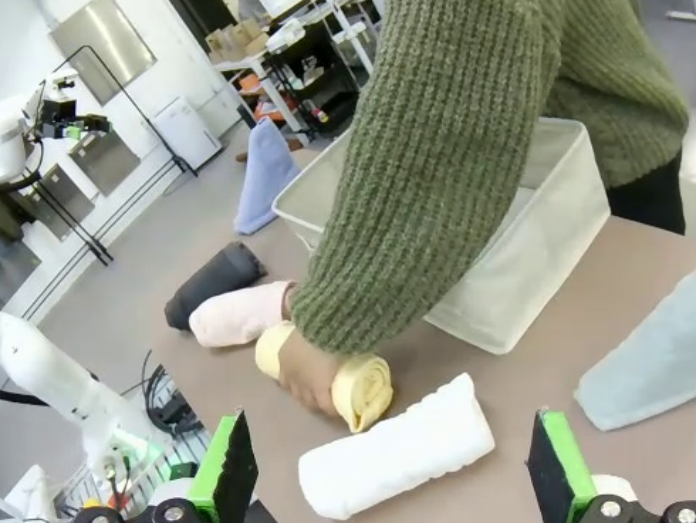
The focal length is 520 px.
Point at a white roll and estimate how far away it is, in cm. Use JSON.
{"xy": [395, 465], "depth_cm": 50.3}
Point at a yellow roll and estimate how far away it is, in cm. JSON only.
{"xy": [362, 390], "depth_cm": 59.0}
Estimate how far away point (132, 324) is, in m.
2.910
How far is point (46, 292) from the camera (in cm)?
371.9
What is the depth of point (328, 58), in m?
3.335
